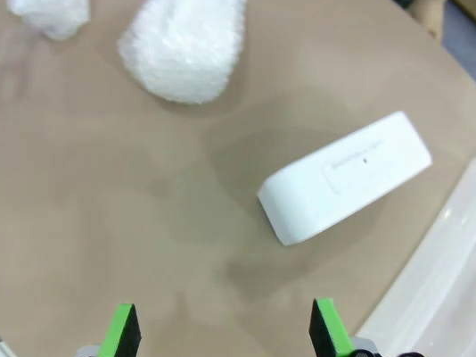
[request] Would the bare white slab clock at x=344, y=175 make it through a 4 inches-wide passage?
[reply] Yes.
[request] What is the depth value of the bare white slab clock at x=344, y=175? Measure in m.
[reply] Approximately 0.207 metres.
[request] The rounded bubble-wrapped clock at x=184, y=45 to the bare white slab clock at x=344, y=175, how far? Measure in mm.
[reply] Approximately 140 millimetres.
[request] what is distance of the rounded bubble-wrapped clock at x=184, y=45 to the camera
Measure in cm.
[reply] Approximately 20.0 centimetres.
